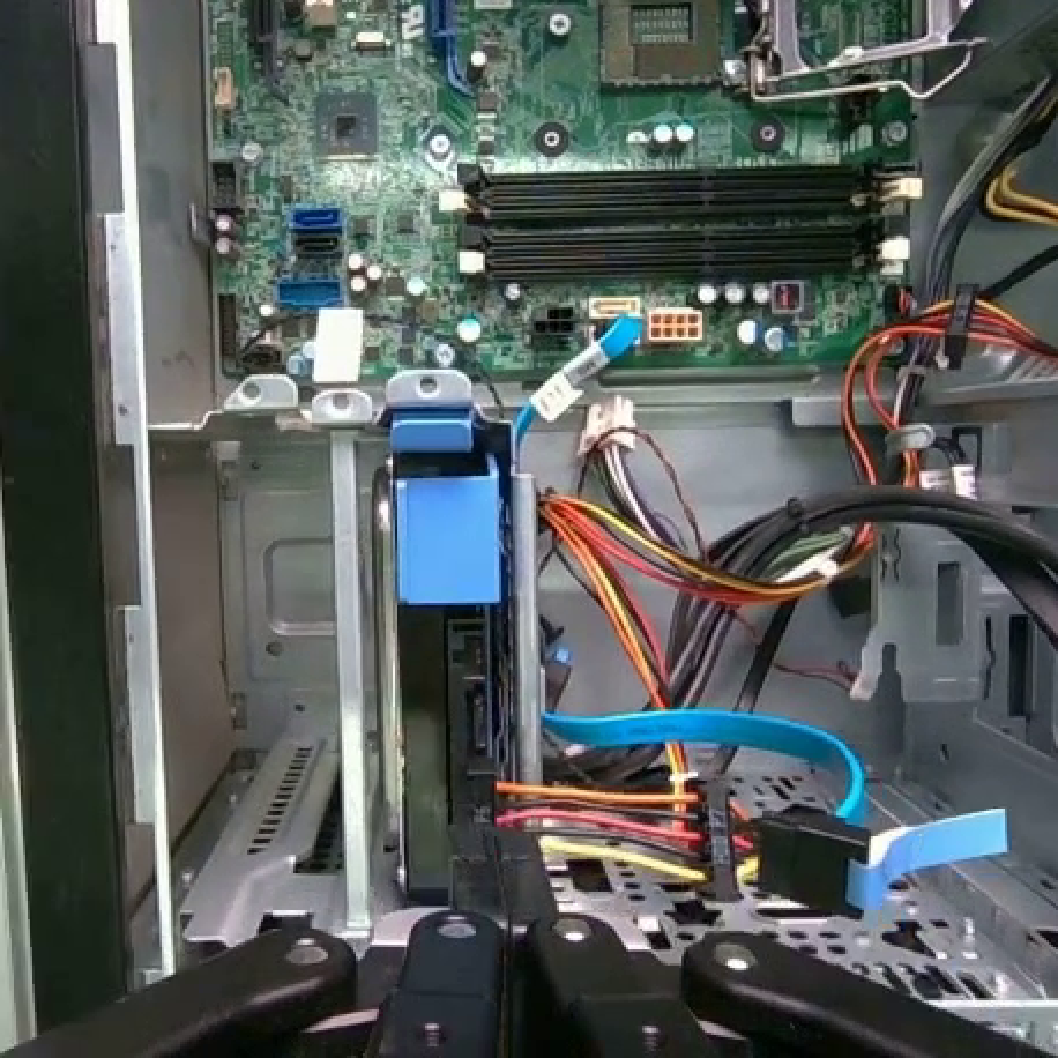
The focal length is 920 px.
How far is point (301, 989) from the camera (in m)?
0.098
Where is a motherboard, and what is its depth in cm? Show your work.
Pixel: (495, 151)
Opposite edges: (213, 165), (909, 165)
Span in pixels = 909 - 213 = 696 px
Actual span: about 23.6 cm
Depth = focal length * actual span / span in pixels = 920 * 23.6 / 696 = 31.2 cm
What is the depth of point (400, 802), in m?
0.197
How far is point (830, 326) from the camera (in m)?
0.321
